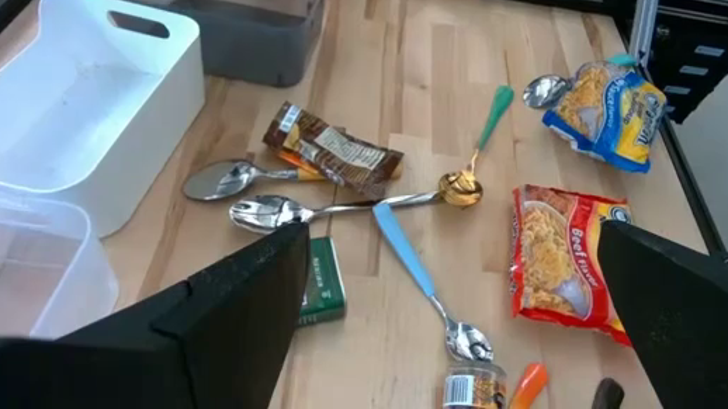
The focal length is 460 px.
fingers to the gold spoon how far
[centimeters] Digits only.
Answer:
31.2
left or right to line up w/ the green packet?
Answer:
left
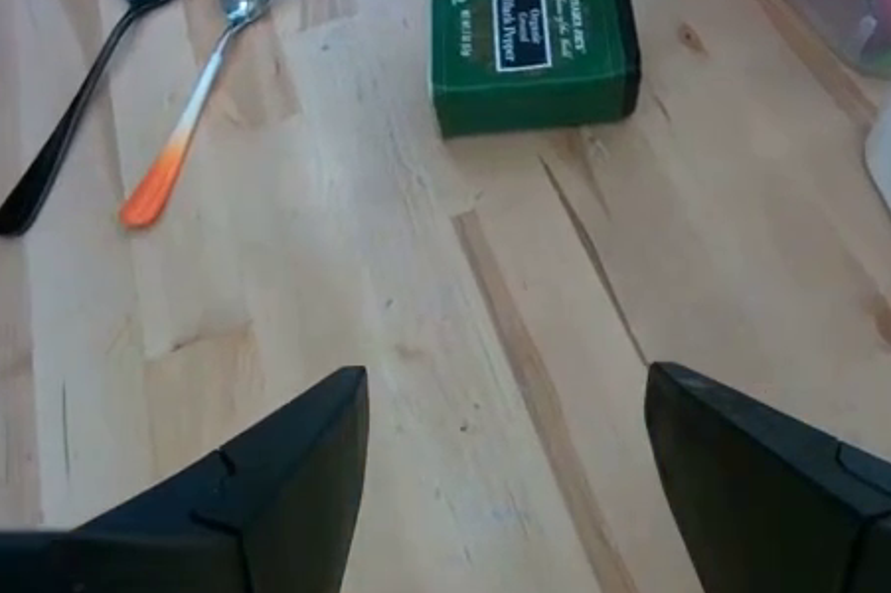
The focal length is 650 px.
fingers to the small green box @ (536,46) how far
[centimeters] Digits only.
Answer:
18.2
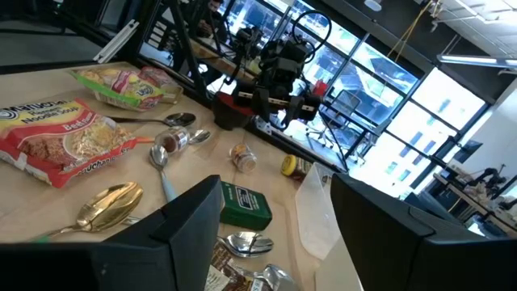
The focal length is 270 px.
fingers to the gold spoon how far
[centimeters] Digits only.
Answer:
22.6
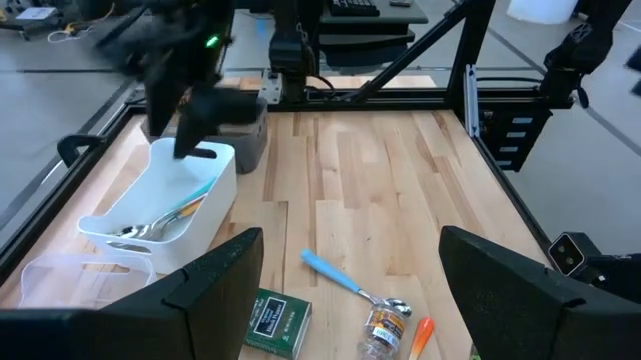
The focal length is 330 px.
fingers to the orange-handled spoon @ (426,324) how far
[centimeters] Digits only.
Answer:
31.5
